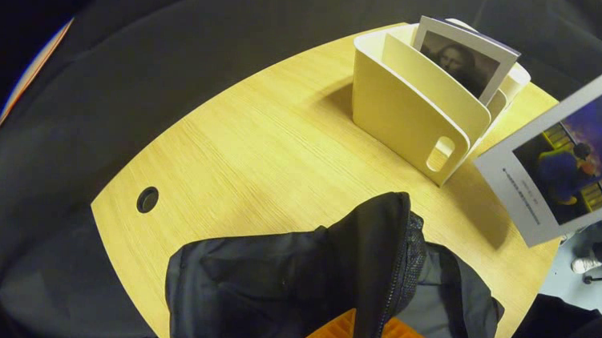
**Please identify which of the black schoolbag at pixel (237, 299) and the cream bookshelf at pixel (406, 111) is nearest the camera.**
black schoolbag

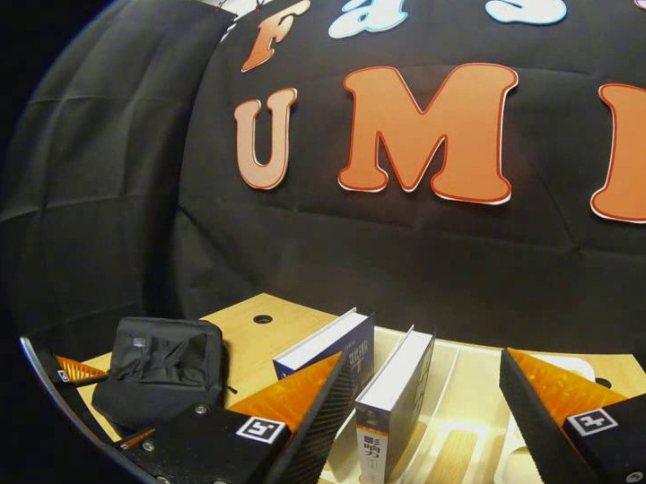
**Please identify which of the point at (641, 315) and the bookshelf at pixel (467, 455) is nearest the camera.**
bookshelf at pixel (467, 455)

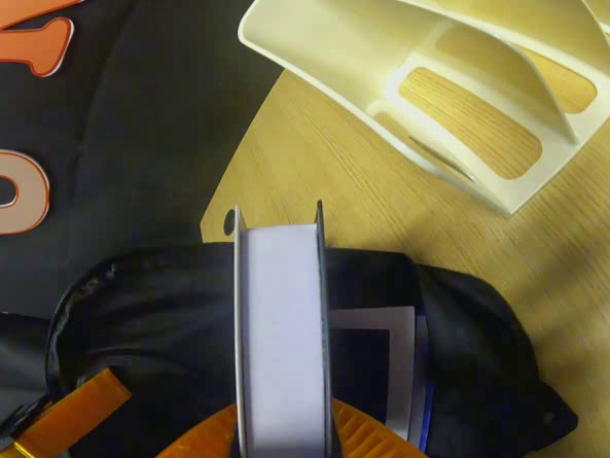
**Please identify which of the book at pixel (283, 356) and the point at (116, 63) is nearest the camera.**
book at pixel (283, 356)

